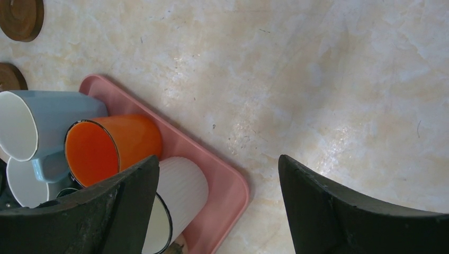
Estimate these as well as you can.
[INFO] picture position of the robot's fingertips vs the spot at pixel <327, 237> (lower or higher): Higher.
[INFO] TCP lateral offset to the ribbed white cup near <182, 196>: 4 centimeters left.
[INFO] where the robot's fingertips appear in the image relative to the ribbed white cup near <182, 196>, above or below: Above.
